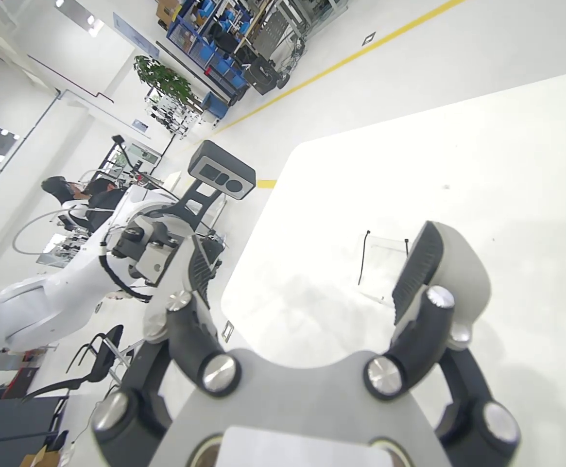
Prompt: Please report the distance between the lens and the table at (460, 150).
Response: 32 centimetres.

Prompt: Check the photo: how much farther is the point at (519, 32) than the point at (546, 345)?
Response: 73 centimetres.

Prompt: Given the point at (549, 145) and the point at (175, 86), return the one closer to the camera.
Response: The point at (549, 145).

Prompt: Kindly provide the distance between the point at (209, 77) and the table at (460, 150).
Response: 540 centimetres.

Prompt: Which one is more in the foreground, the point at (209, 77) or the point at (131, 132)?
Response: The point at (209, 77).

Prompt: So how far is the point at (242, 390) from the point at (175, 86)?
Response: 588 centimetres.

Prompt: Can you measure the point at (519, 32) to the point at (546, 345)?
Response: 167 centimetres.

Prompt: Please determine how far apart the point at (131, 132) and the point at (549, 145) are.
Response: 759 centimetres.

